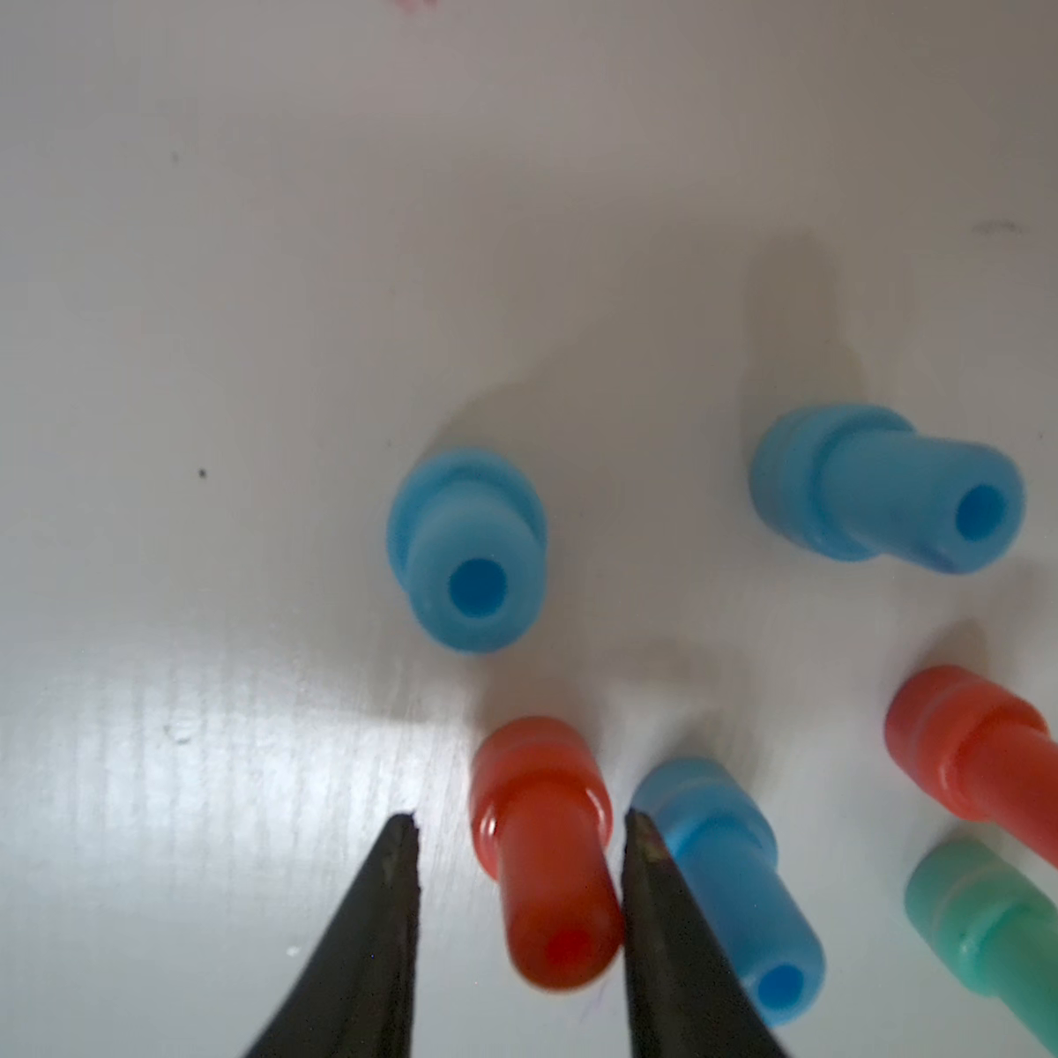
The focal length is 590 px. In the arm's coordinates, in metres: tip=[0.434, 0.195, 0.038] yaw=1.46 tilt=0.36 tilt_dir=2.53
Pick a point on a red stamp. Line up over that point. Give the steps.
Red stamp: at (541, 850)
Where the gripper would land: (525, 856)
Offset right in the image ~ 0.002 m
Offset up in the image ~ 0.004 m
Image right, in the arm's axes = (cos(yaw), sin(yaw)) = (cos(1.46), sin(1.46)) = (0.111, 0.994)
Image up, in the arm's axes = (-sin(yaw), cos(yaw)) = (-0.994, 0.111)
Move = offset right * image right + offset up * image up = 0.002 * (0.111, 0.994) + 0.004 * (-0.994, 0.111) = (-0.004, 0.002) m
New position = tip + move = (0.434, 0.195) + (-0.004, 0.002) = (0.430, 0.197) m
Distance to move = sqrt((-0.004)**2 + 0.002**2) = 0.004 m
Lined up already (within 0.02 m)? 0.004 < 0.02, so yes
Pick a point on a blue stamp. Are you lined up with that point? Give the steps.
Blue stamp: at (724, 880)
Where the gripper would land: (525, 856)
Offset right in the image ~ 0.034 m
Offset up in the image ~ -0.008 m
Image right, in the arm's axes = (cos(yaw), sin(yaw)) = (cos(1.46), sin(1.46)) = (0.111, 0.994)
Image up, in the arm's axes = (-sin(yaw), cos(yaw)) = (-0.994, 0.111)
Move = offset right * image right + offset up * image up = 0.034 * (0.111, 0.994) + (-0.008) * (-0.994, 0.111) = (0.012, 0.033) m
New position = tip + move = (0.434, 0.195) + (0.012, 0.033) = (0.446, 0.228) m
Distance to move = sqrt(0.012**2 + 0.033**2) = 0.035 m
Lined up (within 0.02 m)? 0.035 >= 0.02, so no
